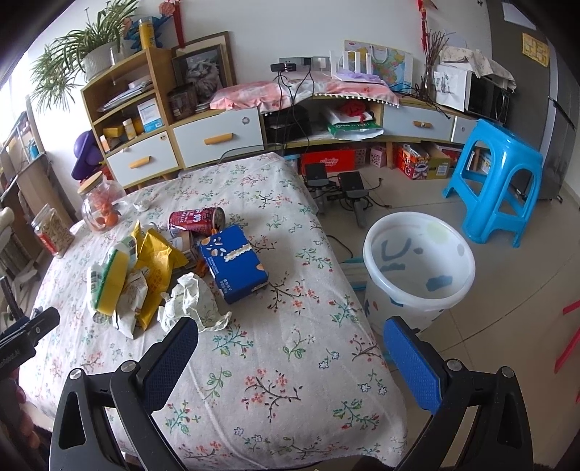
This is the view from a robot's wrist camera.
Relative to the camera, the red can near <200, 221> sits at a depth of 309mm.
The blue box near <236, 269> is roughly 58mm across.
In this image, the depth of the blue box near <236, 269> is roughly 259mm.
